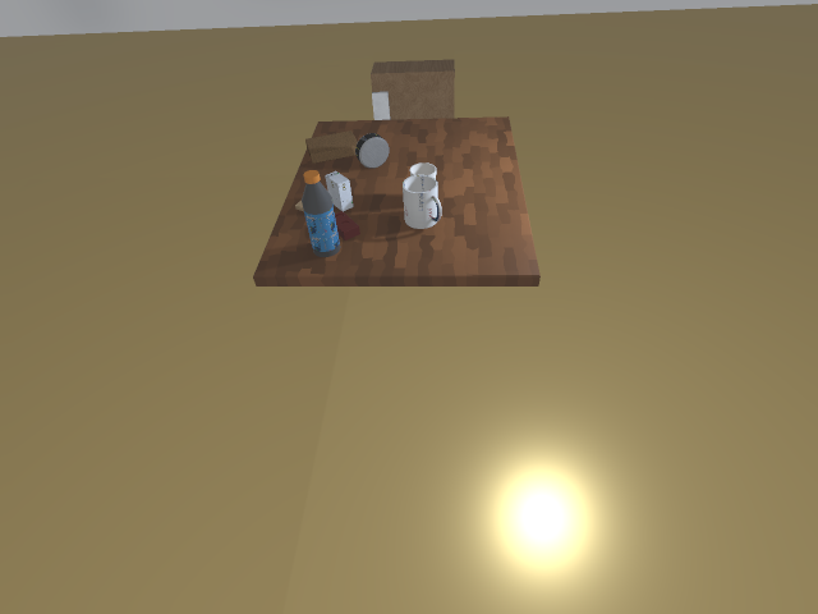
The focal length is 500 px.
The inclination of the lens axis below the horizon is 44°.
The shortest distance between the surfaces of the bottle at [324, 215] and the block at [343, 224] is 16 mm.
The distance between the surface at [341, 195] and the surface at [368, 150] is 196 mm.
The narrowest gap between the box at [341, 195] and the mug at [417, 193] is 136 mm.
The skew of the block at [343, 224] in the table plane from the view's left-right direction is 55°.
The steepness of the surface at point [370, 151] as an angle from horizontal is 89°.
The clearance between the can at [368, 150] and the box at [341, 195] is 127 mm.
